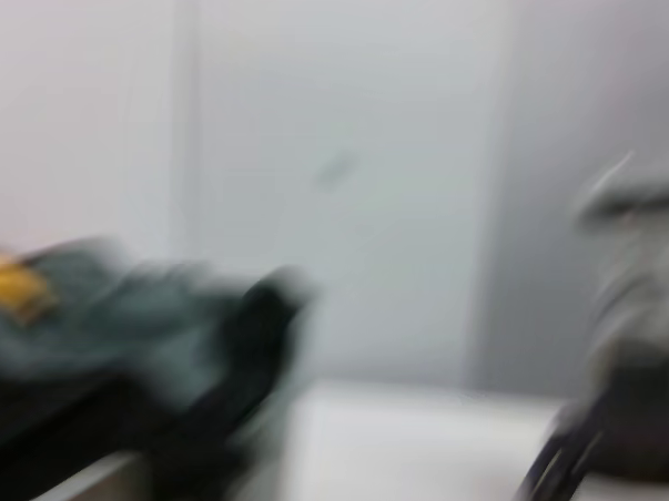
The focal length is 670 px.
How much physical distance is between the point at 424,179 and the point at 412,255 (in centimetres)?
9.7

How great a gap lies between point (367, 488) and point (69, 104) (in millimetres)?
467

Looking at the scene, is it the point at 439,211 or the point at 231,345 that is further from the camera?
the point at 439,211

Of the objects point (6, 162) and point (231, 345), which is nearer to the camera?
point (231, 345)

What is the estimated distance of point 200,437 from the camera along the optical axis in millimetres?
302

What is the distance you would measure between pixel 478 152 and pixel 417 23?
17.0 cm

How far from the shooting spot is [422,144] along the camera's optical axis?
0.830 metres

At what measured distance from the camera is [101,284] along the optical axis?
1.588 ft

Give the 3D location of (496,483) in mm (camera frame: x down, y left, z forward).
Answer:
(214, -148, 625)

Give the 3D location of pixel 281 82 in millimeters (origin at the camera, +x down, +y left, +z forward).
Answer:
(-203, 64, 815)

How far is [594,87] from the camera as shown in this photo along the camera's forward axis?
0.952 metres

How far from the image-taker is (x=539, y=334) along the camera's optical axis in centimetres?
103.1

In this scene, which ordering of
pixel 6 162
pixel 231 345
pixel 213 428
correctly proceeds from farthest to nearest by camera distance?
pixel 6 162
pixel 231 345
pixel 213 428

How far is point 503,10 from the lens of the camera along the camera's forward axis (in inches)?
31.44

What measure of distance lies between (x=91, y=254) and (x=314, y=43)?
16.22 inches

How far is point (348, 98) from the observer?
819mm

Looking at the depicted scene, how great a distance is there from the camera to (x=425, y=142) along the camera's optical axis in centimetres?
83.0

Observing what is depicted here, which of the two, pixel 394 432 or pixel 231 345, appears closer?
pixel 231 345

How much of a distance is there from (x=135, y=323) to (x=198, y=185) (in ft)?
1.310

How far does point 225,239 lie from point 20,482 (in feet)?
1.936

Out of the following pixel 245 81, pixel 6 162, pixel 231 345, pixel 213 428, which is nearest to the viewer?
pixel 213 428

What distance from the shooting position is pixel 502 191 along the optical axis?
97.8 cm

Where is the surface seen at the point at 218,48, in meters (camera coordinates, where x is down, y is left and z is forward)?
(-0.241, 0.139, 0.806)
